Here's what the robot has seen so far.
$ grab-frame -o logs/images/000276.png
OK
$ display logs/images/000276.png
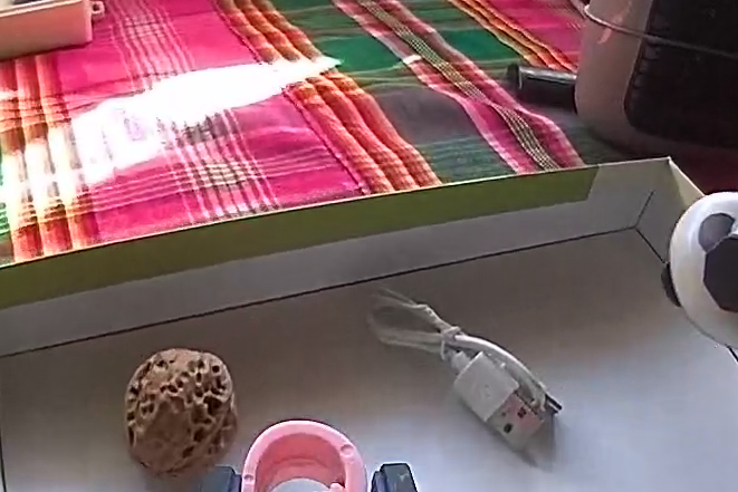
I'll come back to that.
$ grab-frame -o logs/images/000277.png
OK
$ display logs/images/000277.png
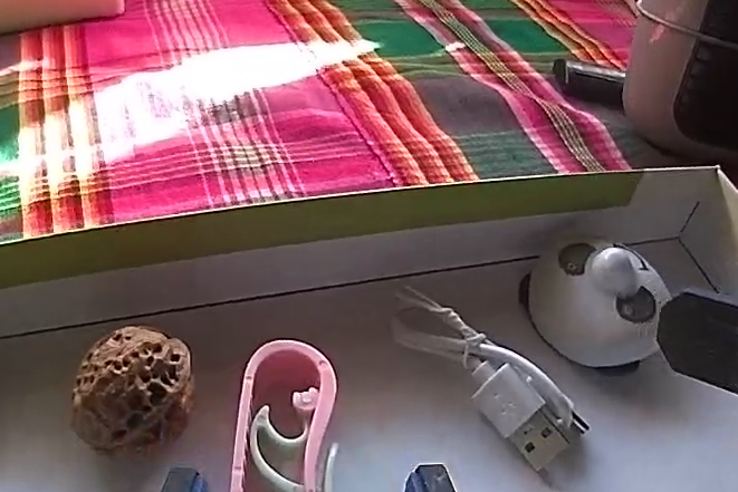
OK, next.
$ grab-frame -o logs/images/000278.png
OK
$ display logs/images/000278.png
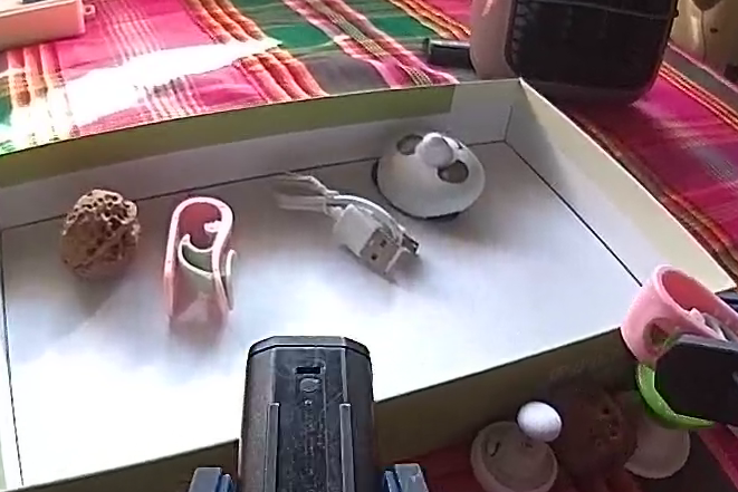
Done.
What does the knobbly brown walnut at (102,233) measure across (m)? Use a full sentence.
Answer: The knobbly brown walnut at (102,233) measures 0.026 m across.
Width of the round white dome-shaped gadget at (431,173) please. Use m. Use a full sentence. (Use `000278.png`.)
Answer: The estimated width of the round white dome-shaped gadget at (431,173) is 0.045 m.
